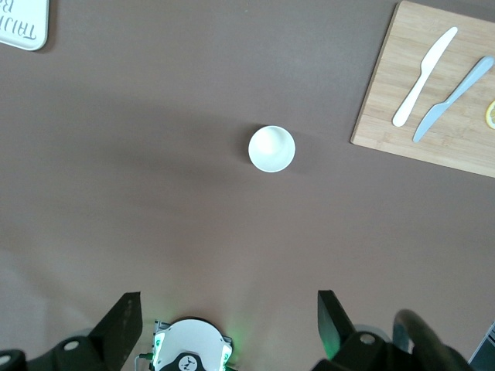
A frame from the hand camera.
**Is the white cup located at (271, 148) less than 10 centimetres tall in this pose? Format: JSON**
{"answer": true}

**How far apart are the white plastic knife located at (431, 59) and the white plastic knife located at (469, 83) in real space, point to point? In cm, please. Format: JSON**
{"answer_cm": 8.3}

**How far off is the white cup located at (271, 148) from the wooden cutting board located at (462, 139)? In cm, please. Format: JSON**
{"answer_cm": 35.1}

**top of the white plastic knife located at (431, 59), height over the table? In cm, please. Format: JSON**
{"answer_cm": 1.5}

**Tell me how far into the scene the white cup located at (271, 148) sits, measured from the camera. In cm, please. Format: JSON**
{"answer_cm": 56.2}

